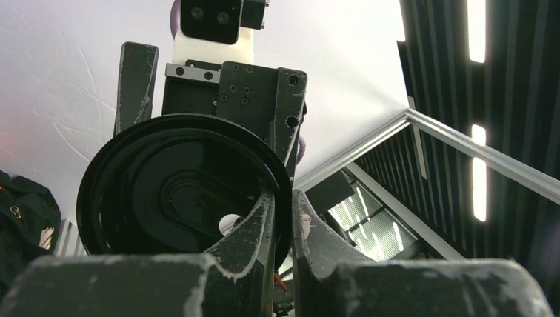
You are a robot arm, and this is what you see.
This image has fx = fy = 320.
Who's closer to the camera, the spot at pixel column 148, row 27 or the spot at pixel column 412, row 193?
Options: the spot at pixel column 412, row 193 | the spot at pixel column 148, row 27
Answer: the spot at pixel column 148, row 27
Who's closer to the camera, the spot at pixel column 427, row 204 or the spot at pixel column 533, row 1?
Options: the spot at pixel column 533, row 1 | the spot at pixel column 427, row 204
Answer: the spot at pixel column 533, row 1
Who's closer to the camera, the spot at pixel column 512, row 63 or the spot at pixel column 420, row 221?
Options: the spot at pixel column 420, row 221 | the spot at pixel column 512, row 63
Answer: the spot at pixel column 512, row 63
What is the distance between the camera and the spot at pixel column 291, row 62?
Options: 0.44 m | 0.72 m | 0.27 m
Answer: 0.72 m
